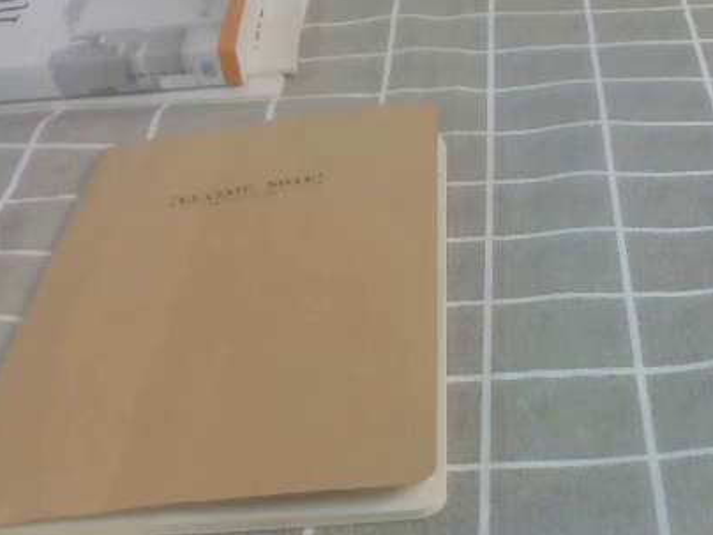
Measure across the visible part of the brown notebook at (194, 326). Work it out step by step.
Real size ≈ 14.4 cm
Edges: (12, 340), (445, 309)
Size in the image = √((445 - 12)² + (340 - 309)²) = 434 px
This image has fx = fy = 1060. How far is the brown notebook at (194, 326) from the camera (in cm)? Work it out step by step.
Distance = focal length × real size / size in the image = 1060 × 14.4 / 434 = 35.2 cm
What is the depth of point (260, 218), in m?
0.389
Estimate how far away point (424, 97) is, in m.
0.475
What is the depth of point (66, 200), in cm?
42.6
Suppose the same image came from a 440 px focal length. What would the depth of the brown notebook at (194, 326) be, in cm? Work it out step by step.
Distance = focal length × real size / size in the image = 440 × 14.4 / 434 = 14.6 cm
